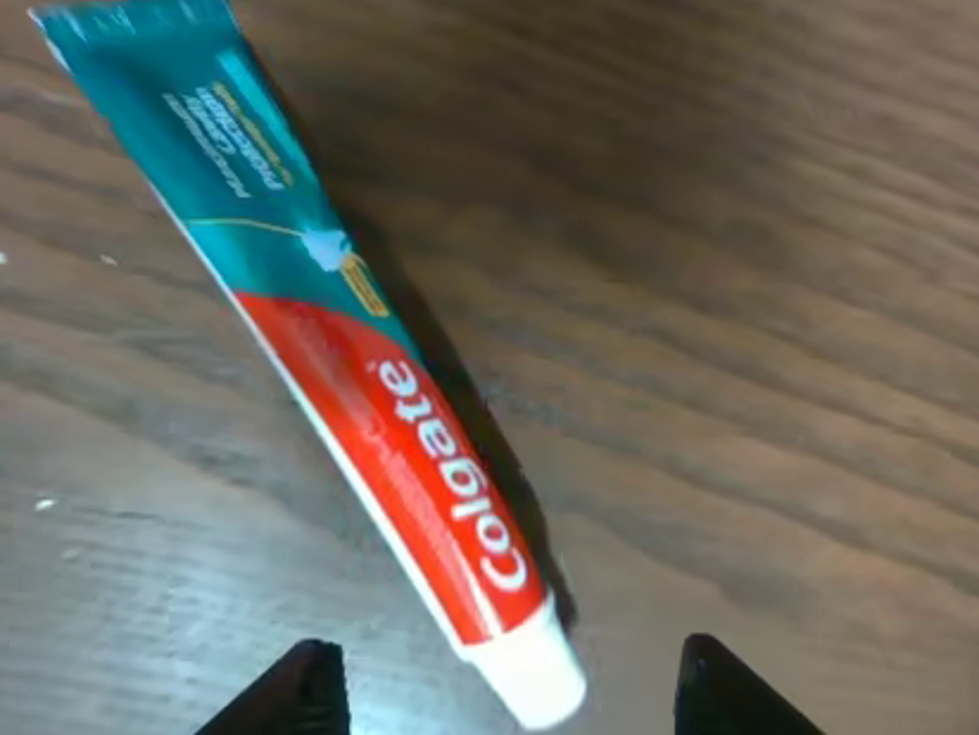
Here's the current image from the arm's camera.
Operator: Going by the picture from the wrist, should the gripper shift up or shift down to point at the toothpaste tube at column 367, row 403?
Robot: Up.
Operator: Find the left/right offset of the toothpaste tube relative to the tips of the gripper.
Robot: Left by 19 mm.
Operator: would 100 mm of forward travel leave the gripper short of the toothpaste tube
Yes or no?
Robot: No.
